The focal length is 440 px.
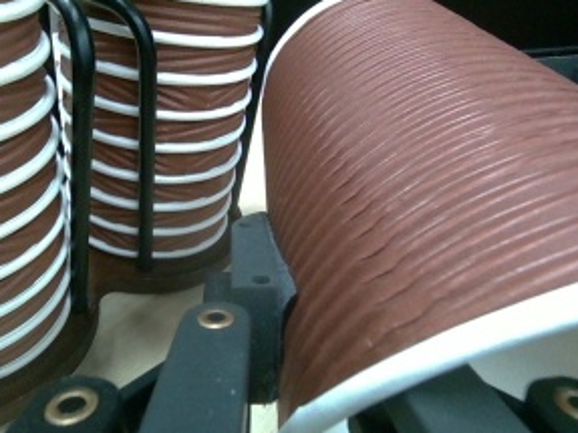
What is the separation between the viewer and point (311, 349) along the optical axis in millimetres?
74

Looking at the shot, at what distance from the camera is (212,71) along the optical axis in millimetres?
168

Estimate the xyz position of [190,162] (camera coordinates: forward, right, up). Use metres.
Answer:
(0.184, -0.042, 0.023)

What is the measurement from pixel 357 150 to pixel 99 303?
0.497 feet

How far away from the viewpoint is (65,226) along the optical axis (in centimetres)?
15.3

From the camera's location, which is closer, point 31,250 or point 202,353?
point 202,353

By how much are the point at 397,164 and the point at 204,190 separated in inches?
5.24

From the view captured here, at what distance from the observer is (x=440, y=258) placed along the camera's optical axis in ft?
0.214

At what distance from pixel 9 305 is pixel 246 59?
0.129m

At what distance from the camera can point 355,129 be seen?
9.1cm

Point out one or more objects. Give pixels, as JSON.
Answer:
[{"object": "black wire holder", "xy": [75, 131]}]

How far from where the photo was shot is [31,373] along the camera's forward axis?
14.8 centimetres

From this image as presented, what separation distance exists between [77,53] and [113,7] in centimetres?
2.8

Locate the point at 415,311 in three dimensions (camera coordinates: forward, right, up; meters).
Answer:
(0.063, 0.017, -0.013)

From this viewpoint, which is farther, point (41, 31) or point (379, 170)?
point (41, 31)

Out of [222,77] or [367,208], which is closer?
[367,208]

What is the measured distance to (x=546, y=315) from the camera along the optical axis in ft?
0.181

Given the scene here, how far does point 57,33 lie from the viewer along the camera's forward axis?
0.136 meters
